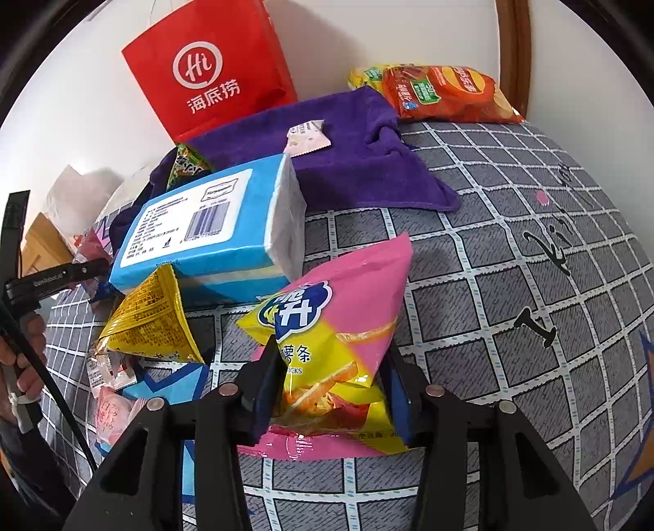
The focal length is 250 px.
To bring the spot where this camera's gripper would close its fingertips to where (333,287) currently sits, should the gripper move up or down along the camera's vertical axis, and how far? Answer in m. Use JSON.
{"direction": "up", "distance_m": 0.033}

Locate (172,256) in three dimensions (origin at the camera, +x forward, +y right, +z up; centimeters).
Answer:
(12.9, -9.6, 1.3)

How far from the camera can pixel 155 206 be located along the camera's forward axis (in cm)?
16.8

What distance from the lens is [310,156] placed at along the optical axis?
0.819 ft

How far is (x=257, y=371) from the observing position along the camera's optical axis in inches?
3.23

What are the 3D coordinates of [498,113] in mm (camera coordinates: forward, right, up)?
(230, 227, 224)

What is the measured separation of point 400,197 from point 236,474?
0.19 m

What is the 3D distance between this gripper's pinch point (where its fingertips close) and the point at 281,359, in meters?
0.04

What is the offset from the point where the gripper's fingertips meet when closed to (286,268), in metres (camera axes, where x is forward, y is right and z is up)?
(0.008, -0.026, 0.042)

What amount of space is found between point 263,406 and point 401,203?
0.545 ft

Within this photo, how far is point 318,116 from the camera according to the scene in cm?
29.3

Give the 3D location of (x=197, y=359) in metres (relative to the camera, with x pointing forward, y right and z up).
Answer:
(0.147, -0.091, -0.055)

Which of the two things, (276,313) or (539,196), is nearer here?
(276,313)

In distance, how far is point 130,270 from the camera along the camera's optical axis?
5.41 inches

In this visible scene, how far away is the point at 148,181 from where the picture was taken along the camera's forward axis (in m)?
0.38

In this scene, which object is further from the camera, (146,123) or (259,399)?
(146,123)

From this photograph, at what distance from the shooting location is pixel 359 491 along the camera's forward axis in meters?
0.09

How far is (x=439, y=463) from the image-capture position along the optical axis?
1.76 inches

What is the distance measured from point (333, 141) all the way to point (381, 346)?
254 mm

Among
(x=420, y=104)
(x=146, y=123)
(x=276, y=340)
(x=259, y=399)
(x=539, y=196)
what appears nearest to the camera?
(x=259, y=399)

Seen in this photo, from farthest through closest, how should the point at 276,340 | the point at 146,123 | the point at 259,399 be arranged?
1. the point at 146,123
2. the point at 276,340
3. the point at 259,399

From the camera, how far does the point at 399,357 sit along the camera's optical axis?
9.1cm

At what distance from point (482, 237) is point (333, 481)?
0.18m

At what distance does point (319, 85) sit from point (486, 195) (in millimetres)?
398

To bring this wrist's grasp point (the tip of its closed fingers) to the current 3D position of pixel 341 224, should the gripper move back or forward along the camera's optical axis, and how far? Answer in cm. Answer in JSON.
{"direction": "forward", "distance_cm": 6.0}

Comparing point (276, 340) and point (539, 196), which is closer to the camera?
point (276, 340)

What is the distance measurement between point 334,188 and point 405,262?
0.347 ft
